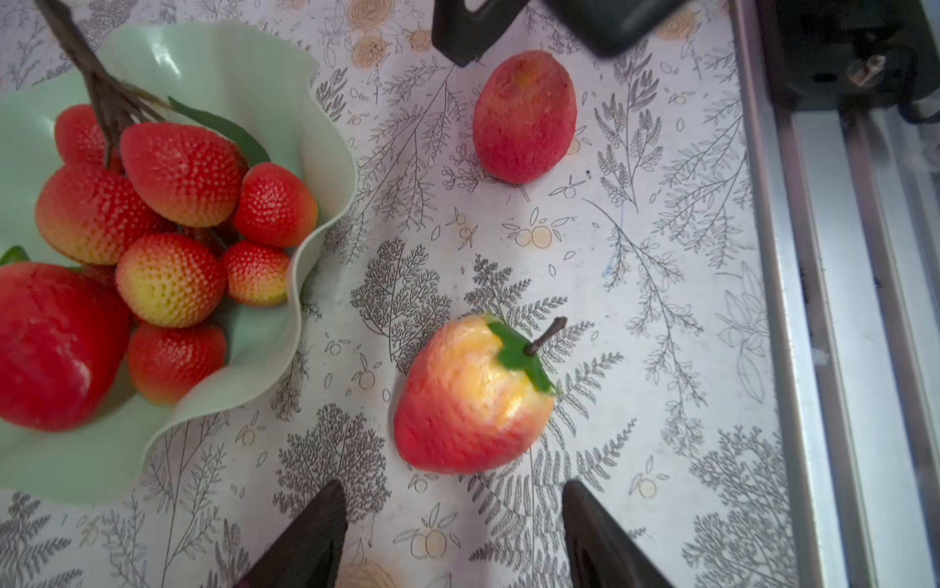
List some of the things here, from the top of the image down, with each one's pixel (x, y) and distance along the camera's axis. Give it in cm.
- red oval fruit: [79, 138], 15.3 cm
- red yellow strawberry: [191, 176], 13.1 cm
- red oval fruit: [275, 208], 15.7 cm
- red yellow strawberry: [87, 213], 13.4 cm
- red yellow strawberry: [257, 274], 16.5 cm
- red yellow strawberry: [167, 280], 13.7 cm
- red oval fruit: [164, 365], 15.3 cm
- red yellow strawberry: [479, 395], 11.9 cm

